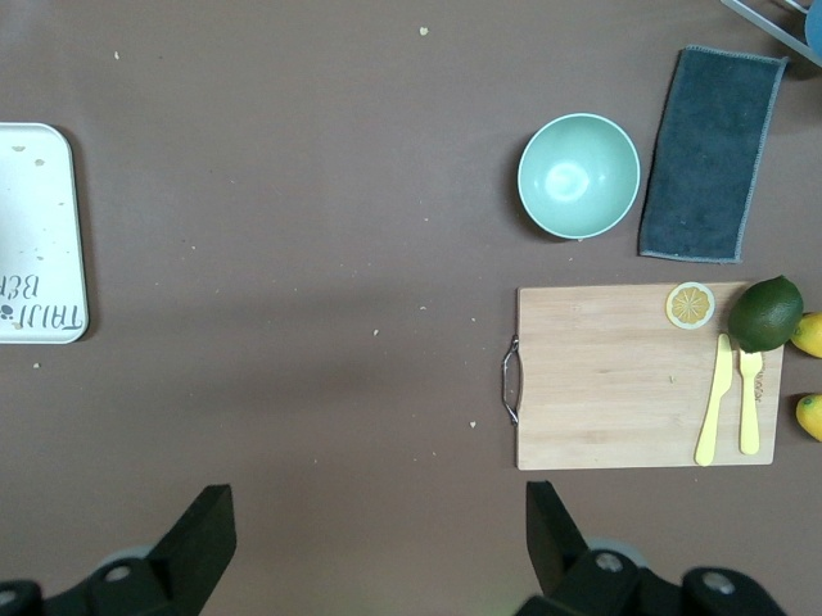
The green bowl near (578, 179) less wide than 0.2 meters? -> Yes
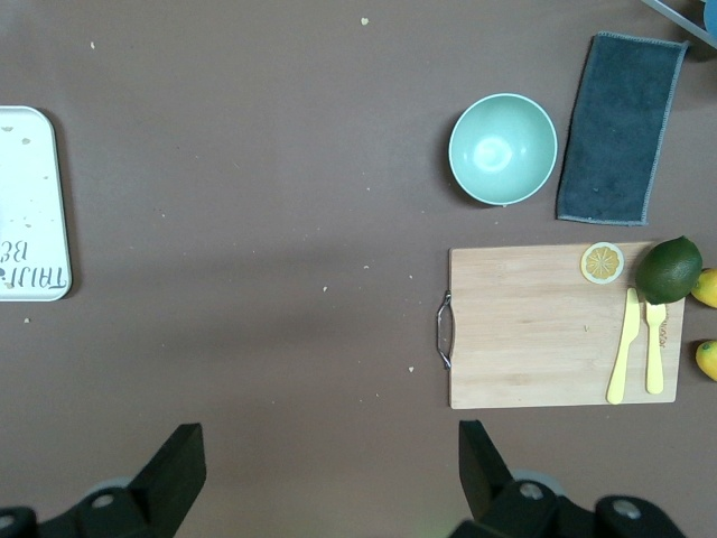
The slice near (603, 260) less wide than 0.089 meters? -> Yes
